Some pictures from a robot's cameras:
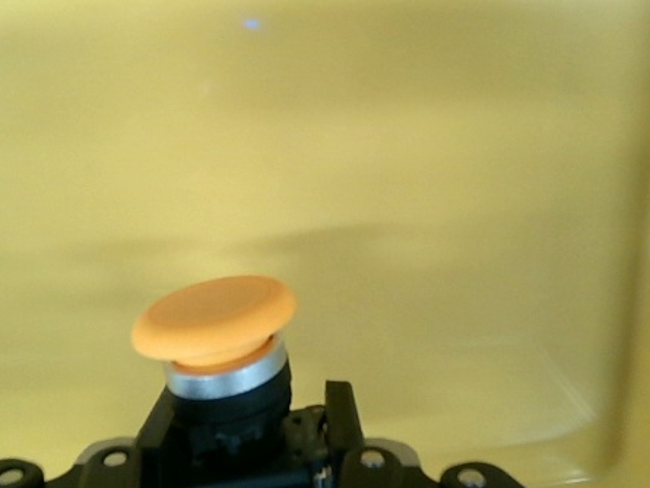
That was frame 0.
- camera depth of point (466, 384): 22.5 centimeters
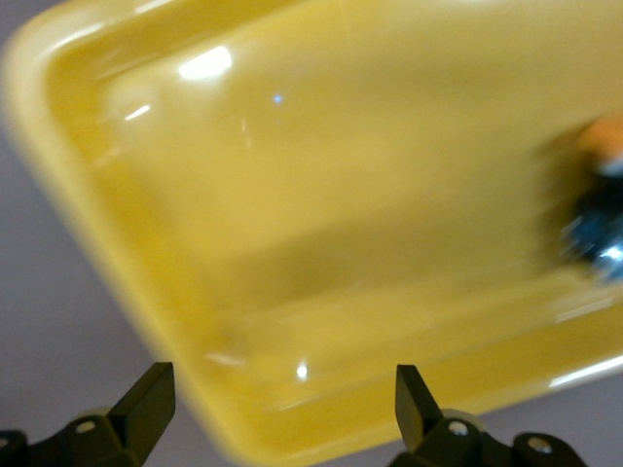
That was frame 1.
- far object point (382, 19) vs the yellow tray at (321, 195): the yellow tray at (321, 195)
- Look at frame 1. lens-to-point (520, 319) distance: 23.7 centimeters
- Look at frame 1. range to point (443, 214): 20.6 centimeters
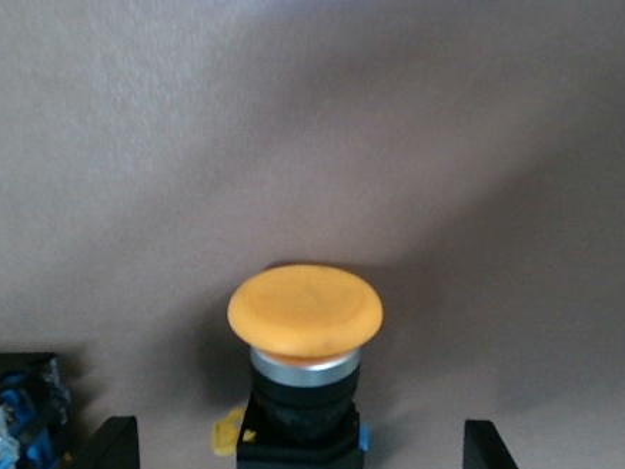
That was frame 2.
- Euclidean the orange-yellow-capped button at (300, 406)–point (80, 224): 8.0 centimeters
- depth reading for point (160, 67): 14.4 centimeters
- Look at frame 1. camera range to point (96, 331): 22.1 centimeters
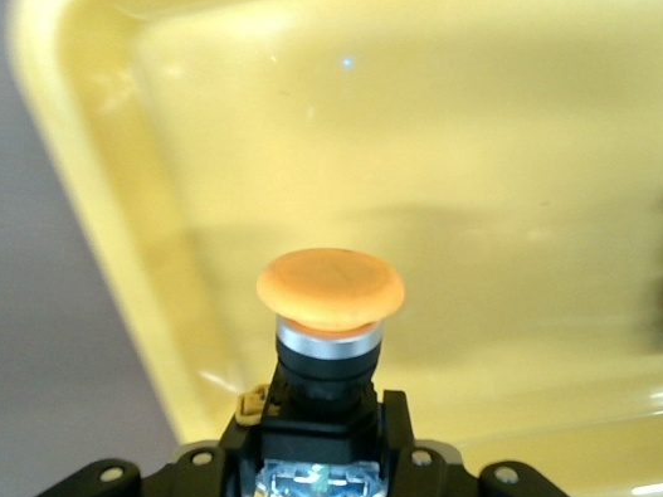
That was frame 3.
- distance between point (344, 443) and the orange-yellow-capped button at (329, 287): 4.1 centimeters
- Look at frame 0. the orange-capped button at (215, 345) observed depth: 13.4 centimeters
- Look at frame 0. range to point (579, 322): 21.9 centimeters
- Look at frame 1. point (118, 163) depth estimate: 18.0 centimeters
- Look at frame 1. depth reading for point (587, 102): 18.8 centimeters
